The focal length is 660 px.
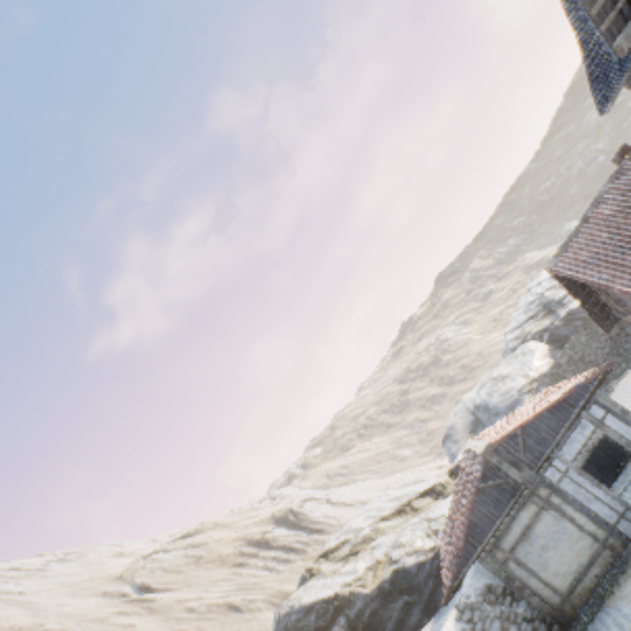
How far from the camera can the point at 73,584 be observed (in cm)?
7357

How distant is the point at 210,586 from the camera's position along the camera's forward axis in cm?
6028

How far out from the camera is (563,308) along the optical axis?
4512 centimetres

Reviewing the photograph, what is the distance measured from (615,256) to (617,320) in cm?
440

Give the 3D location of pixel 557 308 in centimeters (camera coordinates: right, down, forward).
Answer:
(1665, -61, 4581)

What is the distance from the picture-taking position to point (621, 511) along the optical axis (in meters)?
18.3

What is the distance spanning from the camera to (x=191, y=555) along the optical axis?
67.4 metres

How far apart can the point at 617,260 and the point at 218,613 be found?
4777 centimetres

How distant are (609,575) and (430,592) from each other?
487 inches

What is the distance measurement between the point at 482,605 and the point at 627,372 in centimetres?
2040

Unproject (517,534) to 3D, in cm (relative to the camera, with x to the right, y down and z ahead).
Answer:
(559, 600, 1868)

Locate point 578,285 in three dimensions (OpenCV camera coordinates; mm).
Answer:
(8350, -1009, 21119)

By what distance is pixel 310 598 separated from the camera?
3090 centimetres

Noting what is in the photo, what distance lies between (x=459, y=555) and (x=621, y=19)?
13.9 metres

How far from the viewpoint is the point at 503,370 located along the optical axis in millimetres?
43227

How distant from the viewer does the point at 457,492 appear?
26.4 metres

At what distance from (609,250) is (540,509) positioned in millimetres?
7616

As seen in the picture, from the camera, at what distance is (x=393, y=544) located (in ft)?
105
